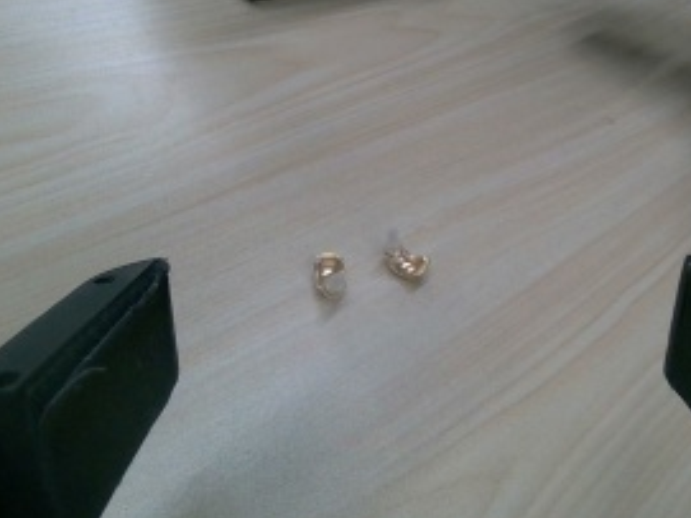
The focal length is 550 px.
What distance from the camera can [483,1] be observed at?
30.4 cm

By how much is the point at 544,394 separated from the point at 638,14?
0.284 m

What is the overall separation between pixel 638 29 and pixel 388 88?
18.8 centimetres

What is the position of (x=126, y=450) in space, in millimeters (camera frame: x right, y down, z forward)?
(-31, 27, 81)

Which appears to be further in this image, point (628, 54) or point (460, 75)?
point (628, 54)

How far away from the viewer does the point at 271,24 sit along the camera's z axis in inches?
9.93

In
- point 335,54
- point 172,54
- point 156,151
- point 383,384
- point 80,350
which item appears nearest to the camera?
point 80,350

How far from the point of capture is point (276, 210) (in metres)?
0.189

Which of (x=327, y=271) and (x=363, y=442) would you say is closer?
(x=363, y=442)

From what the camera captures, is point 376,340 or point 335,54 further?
point 335,54

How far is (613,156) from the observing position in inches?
9.50

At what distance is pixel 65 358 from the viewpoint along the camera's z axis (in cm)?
6.7

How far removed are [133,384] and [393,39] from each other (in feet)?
0.745

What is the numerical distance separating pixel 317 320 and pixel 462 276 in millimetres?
54

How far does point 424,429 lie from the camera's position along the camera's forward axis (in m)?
0.154

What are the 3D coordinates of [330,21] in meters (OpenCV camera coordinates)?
(-0.007, -0.114, 0.262)

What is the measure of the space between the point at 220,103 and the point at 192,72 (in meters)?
0.021

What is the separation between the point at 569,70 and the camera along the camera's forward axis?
0.913ft

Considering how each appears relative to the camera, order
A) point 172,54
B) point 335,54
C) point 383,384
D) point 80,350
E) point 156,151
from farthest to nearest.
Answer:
point 335,54 → point 172,54 → point 156,151 → point 383,384 → point 80,350

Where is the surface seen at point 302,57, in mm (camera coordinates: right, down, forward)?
(-19, -89, 241)

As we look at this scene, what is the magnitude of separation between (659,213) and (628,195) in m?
0.014

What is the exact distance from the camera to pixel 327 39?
0.254 metres

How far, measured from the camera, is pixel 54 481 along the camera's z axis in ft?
0.209
